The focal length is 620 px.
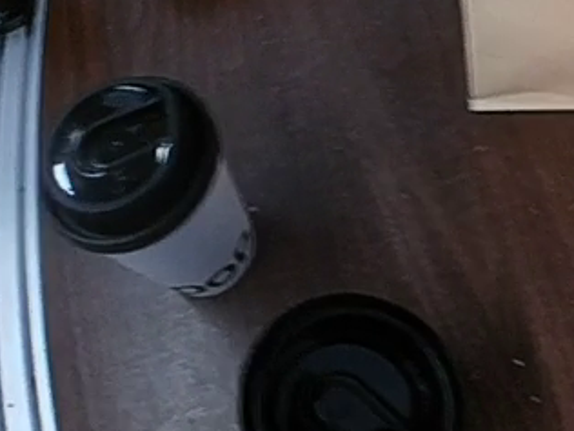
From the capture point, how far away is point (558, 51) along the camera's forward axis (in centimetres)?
31.2

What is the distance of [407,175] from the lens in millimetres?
366

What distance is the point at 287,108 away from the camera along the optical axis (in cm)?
40.7

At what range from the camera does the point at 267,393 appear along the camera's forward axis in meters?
0.23

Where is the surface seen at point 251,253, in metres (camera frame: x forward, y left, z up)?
(0.362, 0.021, -0.022)

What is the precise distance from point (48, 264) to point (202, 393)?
148 mm

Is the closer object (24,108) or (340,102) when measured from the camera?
(340,102)

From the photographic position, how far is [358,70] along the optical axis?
16.03 inches

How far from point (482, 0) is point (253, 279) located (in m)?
0.20

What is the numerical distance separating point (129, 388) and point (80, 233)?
0.428 feet

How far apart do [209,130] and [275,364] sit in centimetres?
10.5

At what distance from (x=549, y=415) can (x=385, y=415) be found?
0.367 feet

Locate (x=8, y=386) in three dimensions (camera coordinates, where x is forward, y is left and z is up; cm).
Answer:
(37.3, 18.8, -10.9)

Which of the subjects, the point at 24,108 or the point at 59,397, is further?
the point at 24,108

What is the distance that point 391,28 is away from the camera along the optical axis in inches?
16.42

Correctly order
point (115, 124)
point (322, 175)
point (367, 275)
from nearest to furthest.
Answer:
1. point (115, 124)
2. point (367, 275)
3. point (322, 175)

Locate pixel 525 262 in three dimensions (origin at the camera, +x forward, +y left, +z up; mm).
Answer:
(327, -133, -26)

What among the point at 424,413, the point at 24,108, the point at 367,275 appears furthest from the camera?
the point at 24,108

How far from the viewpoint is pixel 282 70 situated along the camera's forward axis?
1.386 ft

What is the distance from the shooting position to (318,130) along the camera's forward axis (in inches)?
15.52

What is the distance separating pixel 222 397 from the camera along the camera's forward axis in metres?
0.34

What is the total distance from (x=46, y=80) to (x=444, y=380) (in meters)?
0.40

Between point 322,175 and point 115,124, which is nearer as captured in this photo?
point 115,124
